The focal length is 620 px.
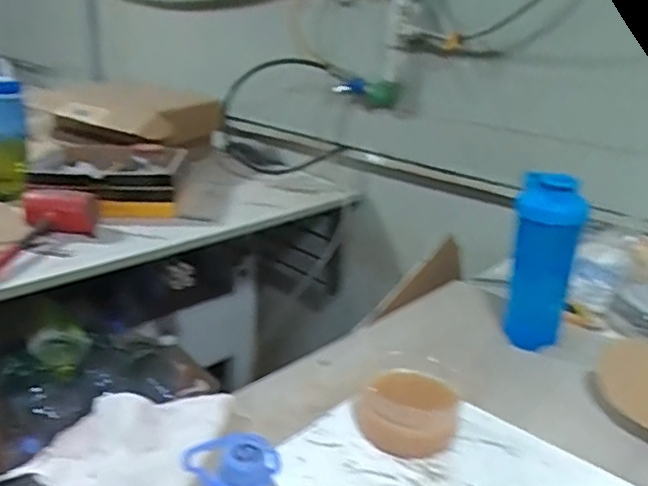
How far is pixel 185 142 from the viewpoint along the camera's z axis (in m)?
1.52

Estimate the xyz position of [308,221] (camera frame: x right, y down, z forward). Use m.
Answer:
(-0.036, -0.050, 1.455)

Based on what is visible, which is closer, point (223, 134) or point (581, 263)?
point (581, 263)

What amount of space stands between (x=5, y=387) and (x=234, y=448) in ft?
3.60

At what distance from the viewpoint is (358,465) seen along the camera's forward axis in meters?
0.60

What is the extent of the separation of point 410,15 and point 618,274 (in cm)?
60.9

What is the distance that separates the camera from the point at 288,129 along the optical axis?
1.73 m

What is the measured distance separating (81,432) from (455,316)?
1.685ft

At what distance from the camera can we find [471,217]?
4.691 feet

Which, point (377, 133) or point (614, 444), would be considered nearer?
point (614, 444)

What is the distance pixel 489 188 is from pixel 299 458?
0.95 meters

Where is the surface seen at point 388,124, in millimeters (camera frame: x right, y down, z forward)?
(143, -262, 1376)

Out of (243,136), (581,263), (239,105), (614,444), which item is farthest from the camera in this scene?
(243,136)

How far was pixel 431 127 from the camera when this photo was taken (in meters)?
1.34

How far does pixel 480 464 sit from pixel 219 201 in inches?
41.44

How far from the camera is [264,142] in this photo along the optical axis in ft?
5.79

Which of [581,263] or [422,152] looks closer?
[581,263]

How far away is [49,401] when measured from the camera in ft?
4.25

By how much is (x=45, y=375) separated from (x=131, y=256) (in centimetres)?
34.3

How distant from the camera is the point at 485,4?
1.18m

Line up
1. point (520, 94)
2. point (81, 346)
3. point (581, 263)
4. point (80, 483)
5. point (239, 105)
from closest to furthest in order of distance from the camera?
point (80, 483) < point (581, 263) < point (520, 94) < point (81, 346) < point (239, 105)

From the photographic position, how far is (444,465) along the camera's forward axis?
1.982 feet

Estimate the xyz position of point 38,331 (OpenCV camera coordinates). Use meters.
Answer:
(-0.579, 0.180, 1.260)
